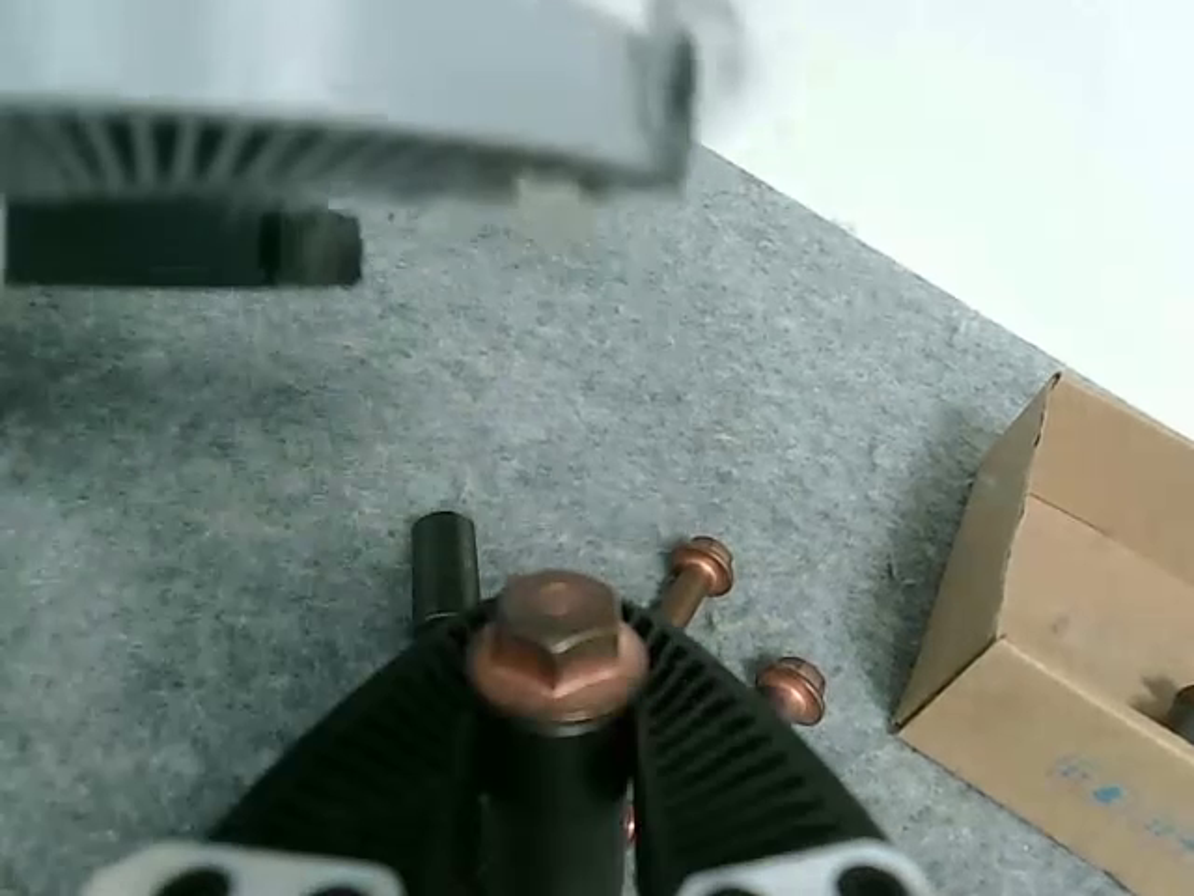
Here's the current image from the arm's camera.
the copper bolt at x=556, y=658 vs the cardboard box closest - The copper bolt.
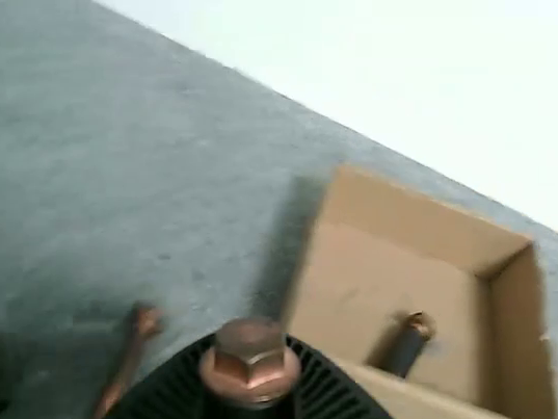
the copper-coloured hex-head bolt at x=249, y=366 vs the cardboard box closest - The copper-coloured hex-head bolt.
